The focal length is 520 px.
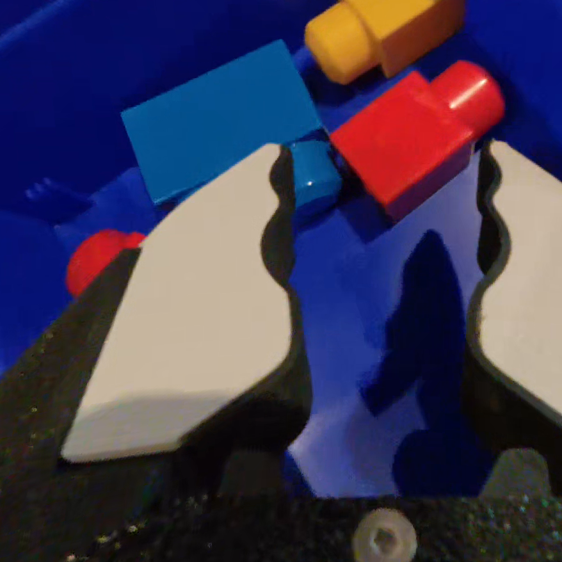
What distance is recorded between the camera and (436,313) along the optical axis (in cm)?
18.2

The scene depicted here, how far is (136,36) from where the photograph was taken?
167 mm

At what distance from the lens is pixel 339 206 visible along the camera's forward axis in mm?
196

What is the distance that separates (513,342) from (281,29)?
0.163 meters

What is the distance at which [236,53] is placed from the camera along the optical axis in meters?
0.192

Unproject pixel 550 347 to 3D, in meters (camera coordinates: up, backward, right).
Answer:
(-0.010, -0.071, 0.039)

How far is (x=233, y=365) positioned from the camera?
0.254 feet

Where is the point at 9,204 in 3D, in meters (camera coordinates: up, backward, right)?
(0.030, -0.208, -0.093)

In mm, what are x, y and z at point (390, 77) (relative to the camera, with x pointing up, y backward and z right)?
(81, -190, 43)

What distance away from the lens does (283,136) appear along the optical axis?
0.563 ft

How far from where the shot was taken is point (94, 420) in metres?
0.074

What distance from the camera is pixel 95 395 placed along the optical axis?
77mm

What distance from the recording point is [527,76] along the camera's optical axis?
16.6 centimetres
